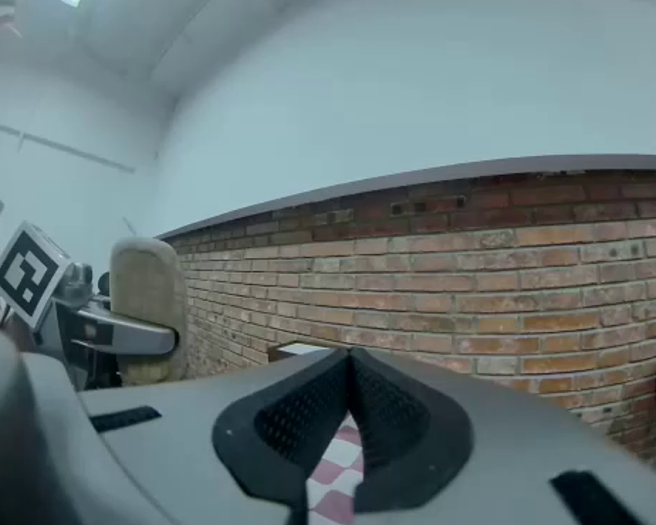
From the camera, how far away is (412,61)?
480mm

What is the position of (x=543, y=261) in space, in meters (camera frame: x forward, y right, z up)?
(0.399, 0.559, -0.008)

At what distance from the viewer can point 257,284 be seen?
972mm

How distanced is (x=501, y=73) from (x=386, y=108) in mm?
353

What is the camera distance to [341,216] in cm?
75.2

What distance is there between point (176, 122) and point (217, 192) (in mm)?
1696

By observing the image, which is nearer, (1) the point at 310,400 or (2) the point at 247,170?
(1) the point at 310,400

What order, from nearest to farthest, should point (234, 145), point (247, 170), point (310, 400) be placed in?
point (310, 400) → point (247, 170) → point (234, 145)

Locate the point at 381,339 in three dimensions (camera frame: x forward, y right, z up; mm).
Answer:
(638, 162, -244)

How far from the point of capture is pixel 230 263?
1114 millimetres

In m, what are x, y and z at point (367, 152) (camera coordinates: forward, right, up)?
(0.558, 0.107, 0.315)

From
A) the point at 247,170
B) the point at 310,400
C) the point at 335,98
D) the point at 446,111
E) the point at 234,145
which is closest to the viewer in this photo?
the point at 310,400

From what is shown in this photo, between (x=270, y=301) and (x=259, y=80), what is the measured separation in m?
1.180

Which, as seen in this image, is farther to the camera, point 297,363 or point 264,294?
point 264,294

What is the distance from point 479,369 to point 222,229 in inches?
52.92

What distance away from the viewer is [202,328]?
49.33 inches

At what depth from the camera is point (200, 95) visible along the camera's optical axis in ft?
4.878

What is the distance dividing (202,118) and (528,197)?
1.985 metres

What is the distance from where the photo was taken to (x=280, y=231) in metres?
0.916

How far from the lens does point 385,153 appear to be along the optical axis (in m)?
0.525

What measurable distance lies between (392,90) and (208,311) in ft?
4.635

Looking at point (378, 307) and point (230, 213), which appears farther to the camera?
point (230, 213)

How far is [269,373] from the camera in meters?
0.083
